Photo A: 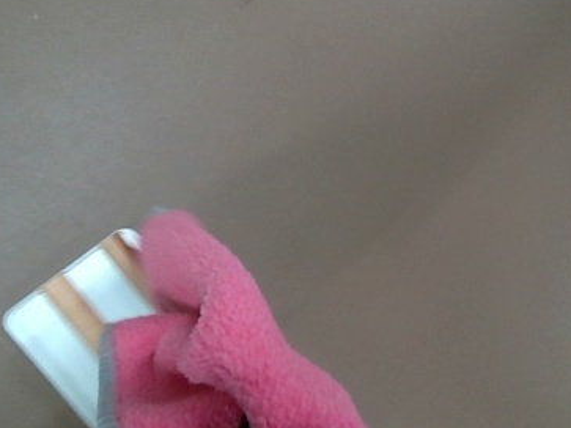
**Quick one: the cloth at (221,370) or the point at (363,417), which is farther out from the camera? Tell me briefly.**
Probably the point at (363,417).

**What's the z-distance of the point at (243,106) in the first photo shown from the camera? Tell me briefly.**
Its depth is about 51.1 cm.

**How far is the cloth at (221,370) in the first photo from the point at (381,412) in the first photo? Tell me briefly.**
Roughly 42.2 cm.

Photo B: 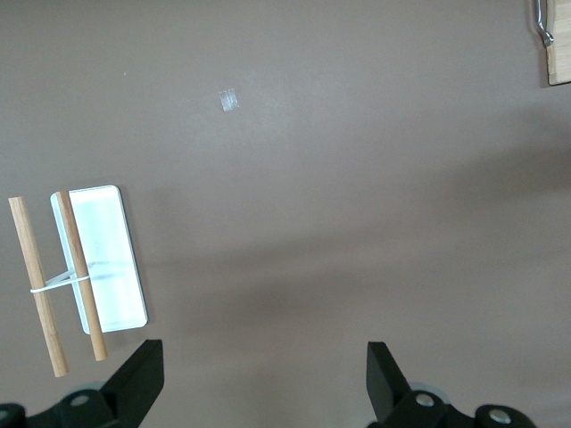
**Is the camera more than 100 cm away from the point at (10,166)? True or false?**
False.

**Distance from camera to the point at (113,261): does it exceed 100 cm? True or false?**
False.

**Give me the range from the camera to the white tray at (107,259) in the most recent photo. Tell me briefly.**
It's roughly 56.3 cm from the lens.

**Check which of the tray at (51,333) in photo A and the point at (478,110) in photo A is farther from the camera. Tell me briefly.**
The point at (478,110) in photo A is further.

